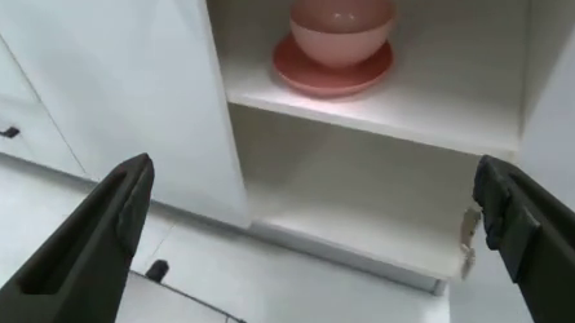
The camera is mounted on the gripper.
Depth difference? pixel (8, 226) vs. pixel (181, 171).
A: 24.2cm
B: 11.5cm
A
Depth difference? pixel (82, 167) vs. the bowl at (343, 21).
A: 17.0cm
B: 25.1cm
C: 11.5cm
B
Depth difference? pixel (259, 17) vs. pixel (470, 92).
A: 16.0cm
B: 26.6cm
A
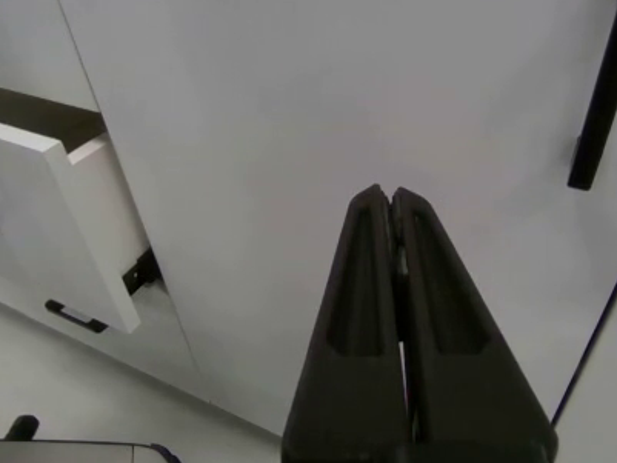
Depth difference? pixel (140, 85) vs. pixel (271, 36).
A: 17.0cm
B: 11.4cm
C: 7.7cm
C
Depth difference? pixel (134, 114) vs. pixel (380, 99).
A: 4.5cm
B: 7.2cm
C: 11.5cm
C
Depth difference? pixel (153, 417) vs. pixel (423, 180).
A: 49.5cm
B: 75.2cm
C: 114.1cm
A
